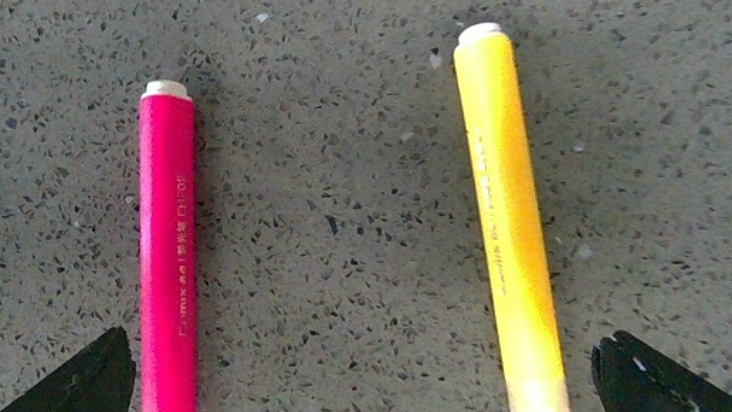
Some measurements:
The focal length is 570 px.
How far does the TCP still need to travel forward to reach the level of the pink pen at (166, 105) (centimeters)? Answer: The pink pen at (166, 105) is 7.8 centimeters ahead.
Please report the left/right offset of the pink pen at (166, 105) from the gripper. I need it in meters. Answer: Probably 0.048 meters to the left.
